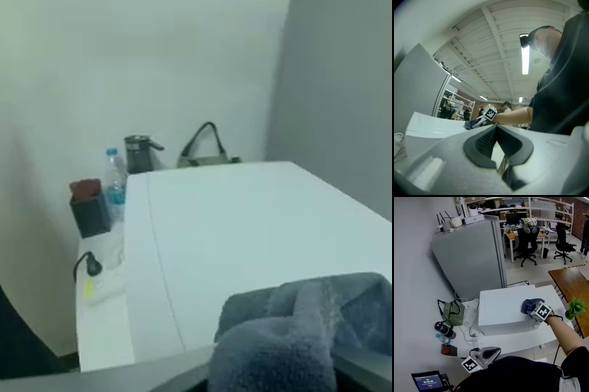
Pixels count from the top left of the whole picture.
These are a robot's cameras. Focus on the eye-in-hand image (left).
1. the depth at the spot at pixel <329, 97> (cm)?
49.1 centimeters.
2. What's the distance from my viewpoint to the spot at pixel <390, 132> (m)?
0.355 meters.
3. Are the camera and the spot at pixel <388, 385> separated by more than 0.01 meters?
Yep.
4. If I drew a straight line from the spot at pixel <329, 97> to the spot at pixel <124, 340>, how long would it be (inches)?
28.7 inches.
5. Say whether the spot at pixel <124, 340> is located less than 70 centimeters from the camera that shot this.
Yep.
